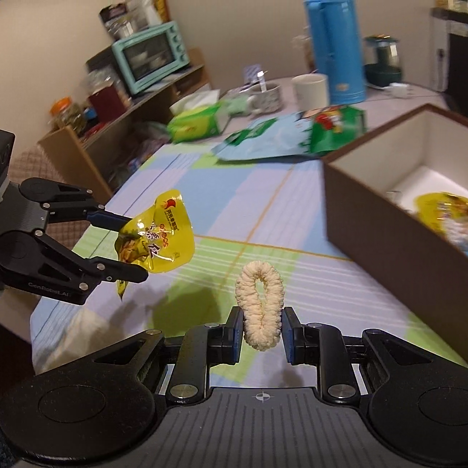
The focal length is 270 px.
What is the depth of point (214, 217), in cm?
41.0
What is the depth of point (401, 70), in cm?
58.4
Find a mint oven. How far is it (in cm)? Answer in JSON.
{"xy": [148, 55], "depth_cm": 100.9}
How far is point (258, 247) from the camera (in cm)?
35.4
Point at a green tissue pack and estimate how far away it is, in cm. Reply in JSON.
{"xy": [198, 122], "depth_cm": 58.2}
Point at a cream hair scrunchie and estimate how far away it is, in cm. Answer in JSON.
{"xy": [259, 304], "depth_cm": 14.5}
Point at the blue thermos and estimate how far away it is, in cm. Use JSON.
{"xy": [337, 46], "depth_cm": 48.3}
